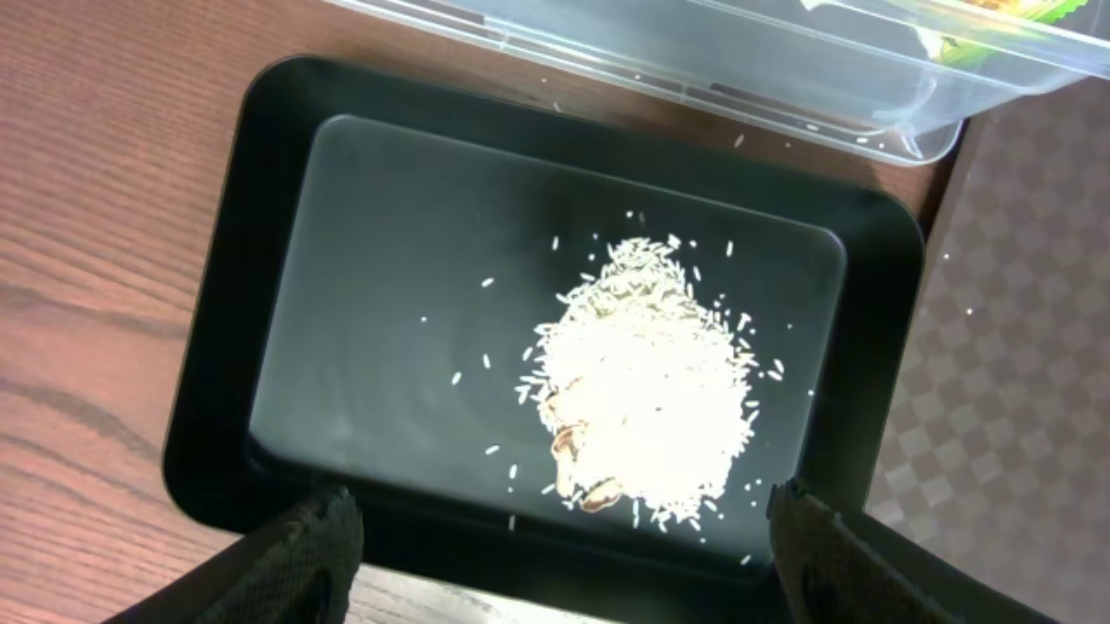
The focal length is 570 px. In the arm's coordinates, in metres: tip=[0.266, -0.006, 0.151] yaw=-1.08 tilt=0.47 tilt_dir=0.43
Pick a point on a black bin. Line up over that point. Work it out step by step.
Black bin: pixel (262, 330)
Where the gripper would land: (546, 391)
Gap right in the image ≈ -0.127 m
Gap up in the image ≈ 0.027 m
Image right, in the arm's axes = (cos(yaw), sin(yaw)) = (cos(-1.08), sin(-1.08)) = (0.471, -0.882)
Image up, in the arm's axes = (-sin(yaw), cos(yaw)) = (0.882, 0.471)
Move = gap right · image right + gap up · image up = -0.127 · (0.471, -0.882) + 0.027 · (0.882, 0.471) = (-0.036, 0.125) m
Target = tip + move = (0.266, -0.006) + (-0.036, 0.125) = (0.230, 0.119) m
Distance to move = √((-0.036)² + 0.125²) = 0.130 m
Already lined up (within 0.02 m)? 0.130 ≥ 0.02, so no
